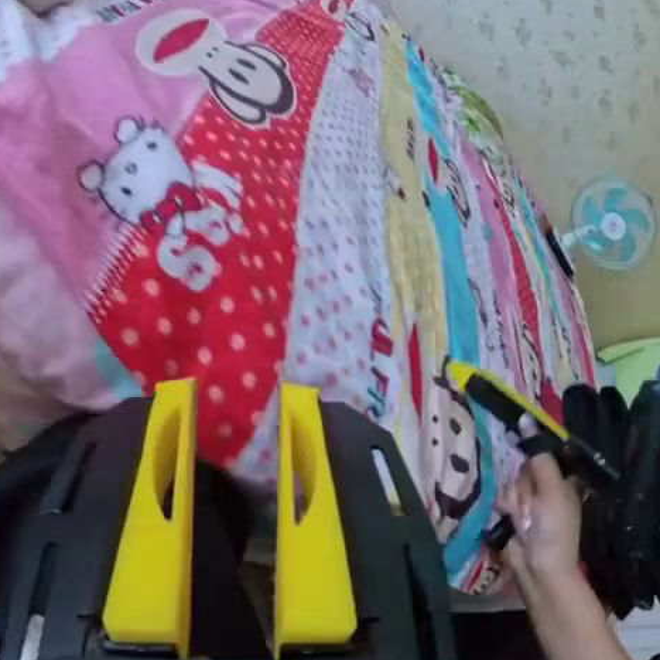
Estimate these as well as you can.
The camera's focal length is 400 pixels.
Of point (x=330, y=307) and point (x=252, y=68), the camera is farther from point (x=252, y=68).
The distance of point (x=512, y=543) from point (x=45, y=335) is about 394mm.
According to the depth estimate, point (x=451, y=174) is 719mm from the camera.
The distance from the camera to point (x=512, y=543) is 318mm.
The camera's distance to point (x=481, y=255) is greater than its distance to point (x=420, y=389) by 339mm.
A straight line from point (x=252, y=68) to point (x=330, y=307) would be 263mm long.
